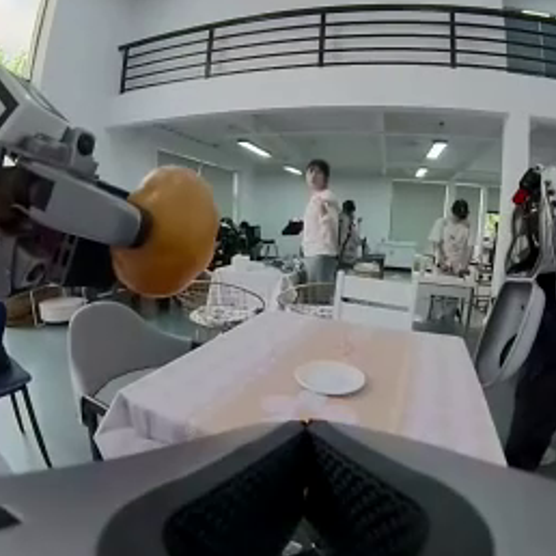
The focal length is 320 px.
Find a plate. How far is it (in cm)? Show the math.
Position in the image: (330, 380)
Opposite edges: (296, 379), (367, 379)
Size in the image = 367 − 296 = 71 px
Real size ≈ 15.7 cm
Depth = focal length × real size / size in the image = 320 × 15.7 / 71 = 70.8 cm
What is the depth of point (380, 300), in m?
1.419
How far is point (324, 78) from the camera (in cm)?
345.5
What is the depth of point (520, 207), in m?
1.196
